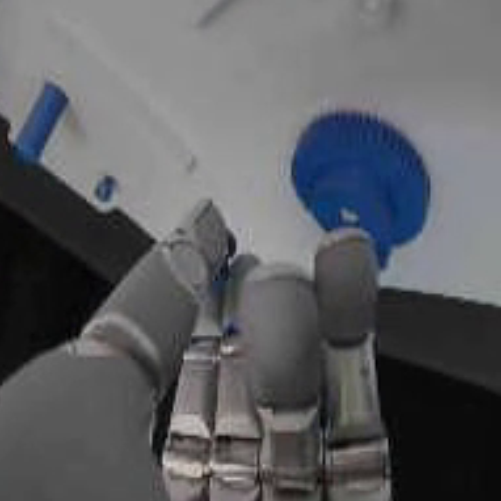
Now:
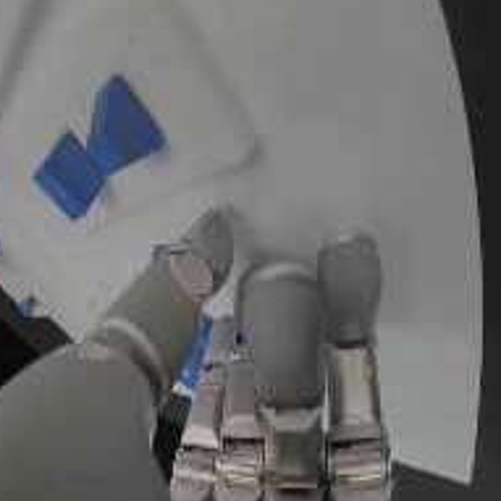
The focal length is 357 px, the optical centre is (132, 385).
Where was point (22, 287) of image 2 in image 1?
[94, 167]
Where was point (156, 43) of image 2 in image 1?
out of view
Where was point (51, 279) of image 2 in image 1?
[137, 133]
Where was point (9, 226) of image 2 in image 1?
[81, 65]
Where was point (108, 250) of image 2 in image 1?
[233, 46]
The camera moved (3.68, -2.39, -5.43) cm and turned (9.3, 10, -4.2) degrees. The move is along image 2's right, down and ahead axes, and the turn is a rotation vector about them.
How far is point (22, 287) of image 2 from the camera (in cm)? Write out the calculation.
In image 1: (94, 167)
Lens distortion: too large to triangulate
Depth ≈ 32.2 cm
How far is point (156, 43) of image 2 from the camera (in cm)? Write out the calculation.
In image 1: out of view, so can't triangulate
Depth ≈ 7.2 cm
